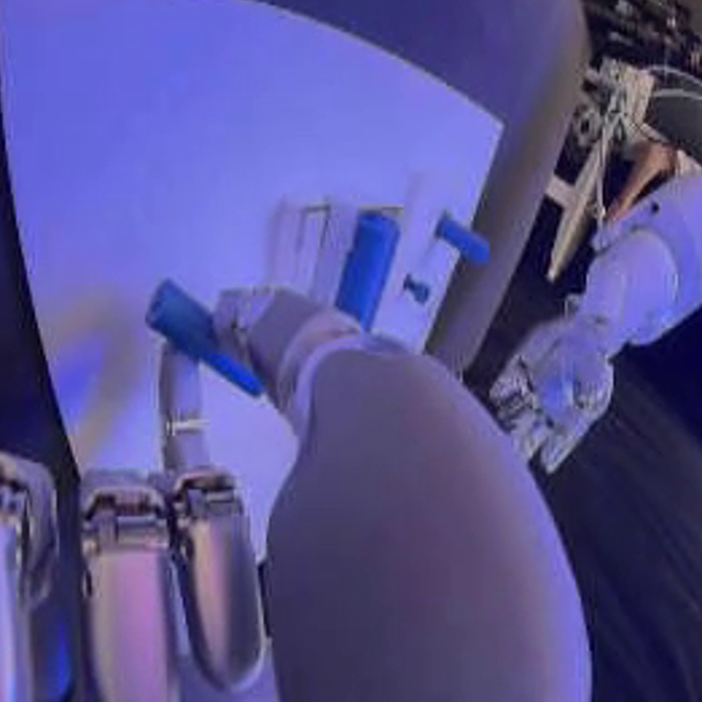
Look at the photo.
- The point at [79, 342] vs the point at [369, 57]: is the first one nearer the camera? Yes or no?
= yes
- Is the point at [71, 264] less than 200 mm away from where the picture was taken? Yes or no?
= yes
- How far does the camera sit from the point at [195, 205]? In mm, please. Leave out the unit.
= 131
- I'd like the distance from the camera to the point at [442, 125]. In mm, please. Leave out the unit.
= 255
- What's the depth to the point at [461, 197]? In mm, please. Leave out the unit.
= 332
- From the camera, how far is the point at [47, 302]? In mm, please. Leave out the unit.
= 94
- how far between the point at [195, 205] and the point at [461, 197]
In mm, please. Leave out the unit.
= 268
